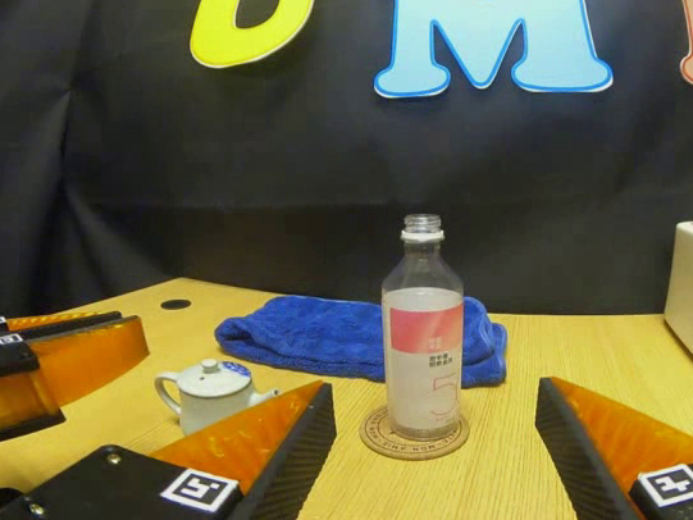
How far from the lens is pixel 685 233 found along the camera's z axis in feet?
1.186

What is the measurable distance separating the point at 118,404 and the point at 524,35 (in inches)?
28.15

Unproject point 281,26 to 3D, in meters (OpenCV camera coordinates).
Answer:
(-0.136, -0.448, 0.602)

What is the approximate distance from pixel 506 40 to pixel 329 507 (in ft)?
2.061

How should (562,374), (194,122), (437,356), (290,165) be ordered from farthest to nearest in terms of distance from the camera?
(194,122) > (290,165) > (562,374) > (437,356)

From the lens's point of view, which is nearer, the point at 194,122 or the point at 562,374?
the point at 562,374

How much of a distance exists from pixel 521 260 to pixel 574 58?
33.5 centimetres

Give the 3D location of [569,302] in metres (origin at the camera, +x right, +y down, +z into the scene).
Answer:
(0.309, 0.077, 0.516)

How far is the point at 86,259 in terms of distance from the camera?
2.634 feet

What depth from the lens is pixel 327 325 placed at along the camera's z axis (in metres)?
0.469

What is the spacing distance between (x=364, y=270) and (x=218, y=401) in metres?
0.410

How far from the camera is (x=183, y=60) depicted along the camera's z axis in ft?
2.322

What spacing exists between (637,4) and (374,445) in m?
0.696

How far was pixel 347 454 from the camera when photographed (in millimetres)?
285

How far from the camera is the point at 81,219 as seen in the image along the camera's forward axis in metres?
0.784

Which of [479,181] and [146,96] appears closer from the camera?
[479,181]

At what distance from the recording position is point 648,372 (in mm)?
320

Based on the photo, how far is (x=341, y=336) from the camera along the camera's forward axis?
1.478 ft

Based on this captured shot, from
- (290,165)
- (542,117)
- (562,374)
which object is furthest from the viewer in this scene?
(290,165)

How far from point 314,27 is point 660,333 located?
29.03 inches

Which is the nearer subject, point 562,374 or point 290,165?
point 562,374

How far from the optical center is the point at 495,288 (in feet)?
1.830

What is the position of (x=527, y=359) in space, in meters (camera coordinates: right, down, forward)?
(0.190, 0.128, 0.406)
